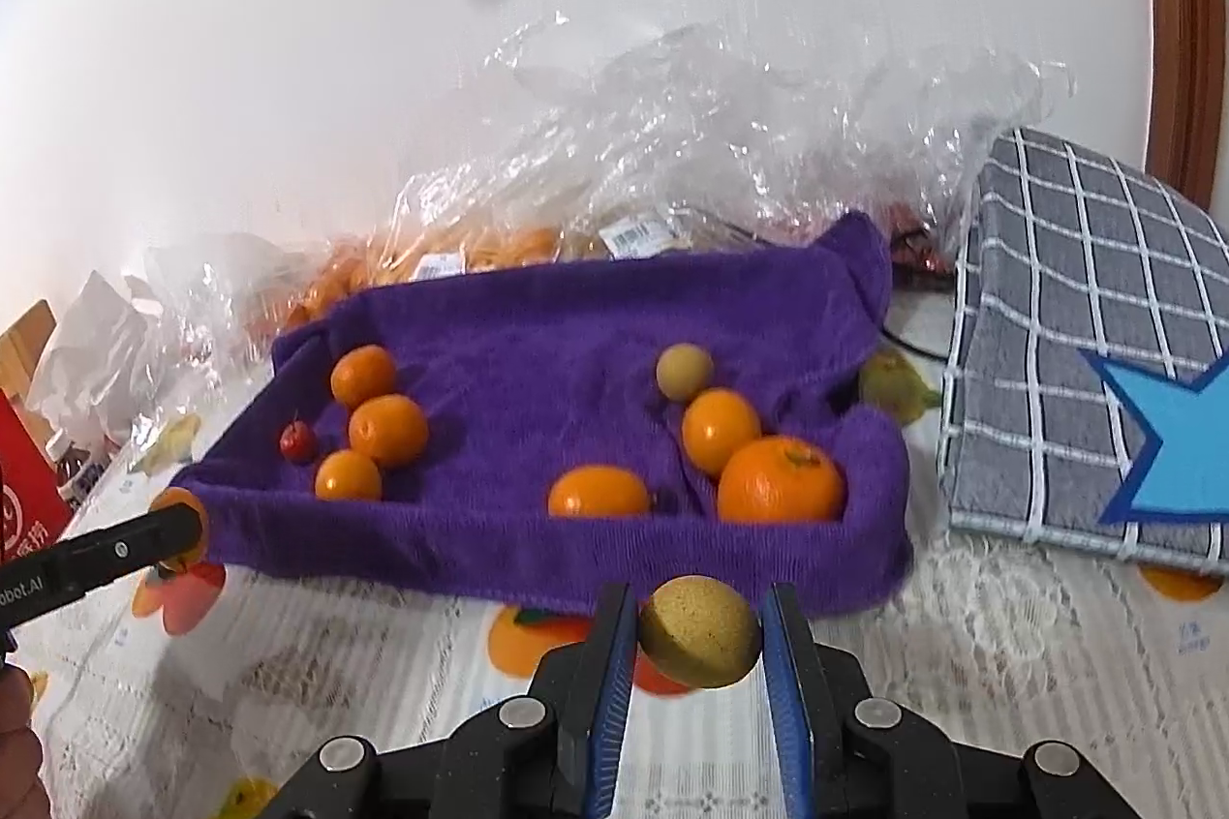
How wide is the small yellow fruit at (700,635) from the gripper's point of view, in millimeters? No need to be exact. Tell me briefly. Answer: The small yellow fruit at (700,635): about 24mm.
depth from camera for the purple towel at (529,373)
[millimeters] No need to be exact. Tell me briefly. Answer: That's 317mm.
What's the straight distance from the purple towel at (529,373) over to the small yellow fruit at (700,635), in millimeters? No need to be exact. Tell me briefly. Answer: They're about 240mm apart.
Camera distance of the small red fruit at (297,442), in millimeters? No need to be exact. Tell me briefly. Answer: Around 271mm.
